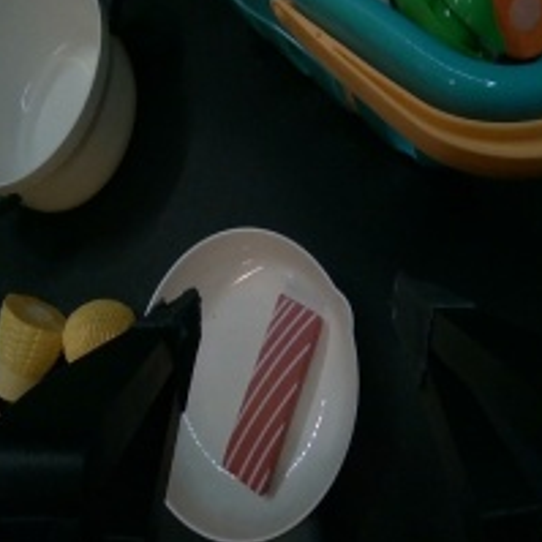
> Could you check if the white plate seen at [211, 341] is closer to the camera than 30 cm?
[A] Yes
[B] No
[A] Yes
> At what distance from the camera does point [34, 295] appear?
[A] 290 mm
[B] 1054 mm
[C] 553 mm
[A] 290 mm
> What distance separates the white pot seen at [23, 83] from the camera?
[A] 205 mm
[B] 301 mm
[B] 301 mm
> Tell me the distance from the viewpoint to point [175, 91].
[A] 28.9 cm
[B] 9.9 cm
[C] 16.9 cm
[A] 28.9 cm
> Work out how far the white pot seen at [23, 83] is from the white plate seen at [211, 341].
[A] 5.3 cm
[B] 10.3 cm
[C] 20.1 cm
[C] 20.1 cm
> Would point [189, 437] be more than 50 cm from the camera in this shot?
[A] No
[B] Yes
[A] No
